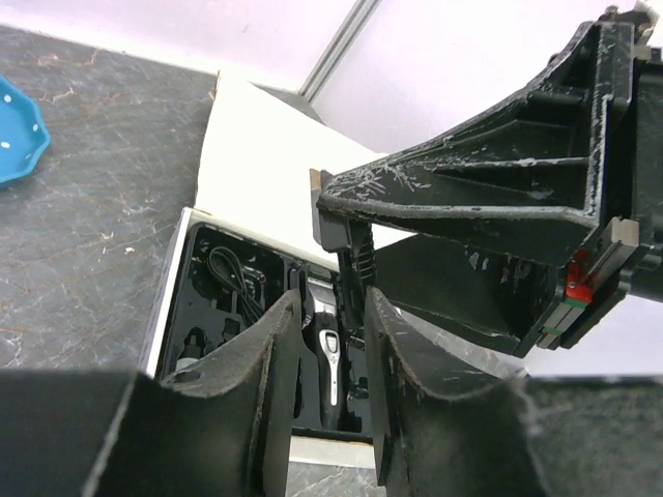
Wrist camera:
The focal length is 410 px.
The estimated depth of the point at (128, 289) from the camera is 0.378 meters.
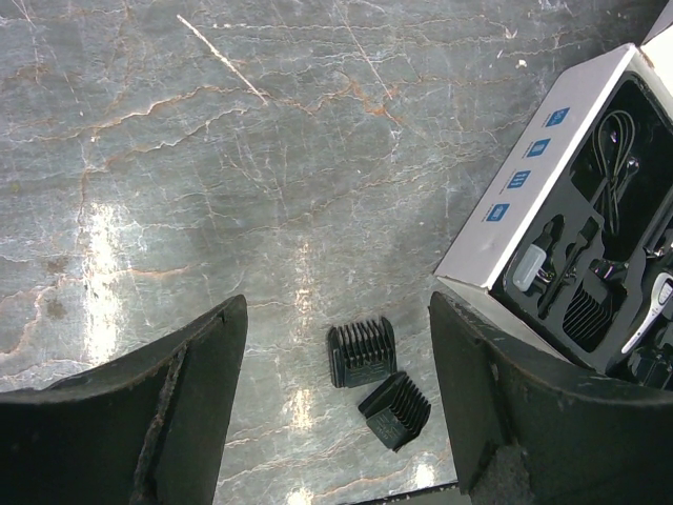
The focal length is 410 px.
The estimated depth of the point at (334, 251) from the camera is 0.289 meters.
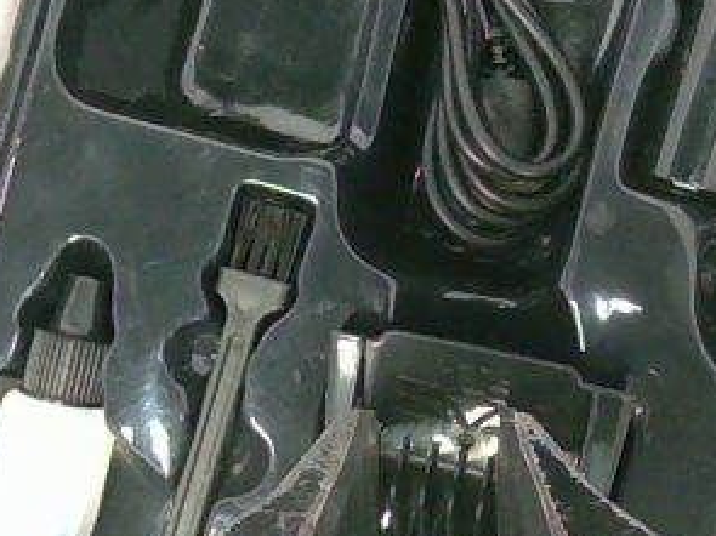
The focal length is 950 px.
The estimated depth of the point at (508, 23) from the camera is 0.177 meters.
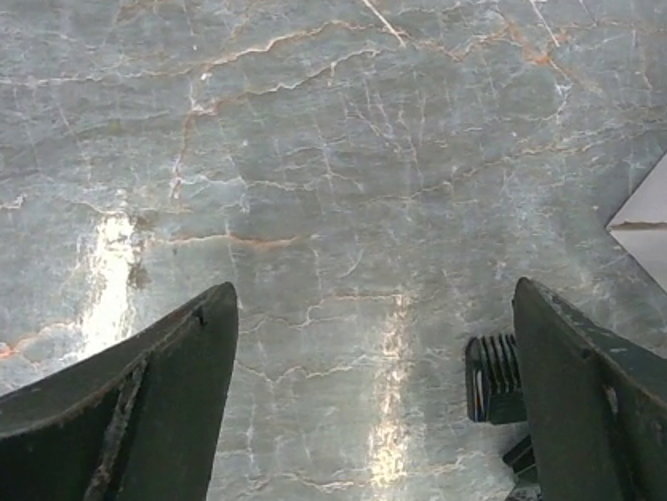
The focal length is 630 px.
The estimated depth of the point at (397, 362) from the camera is 0.321 meters.
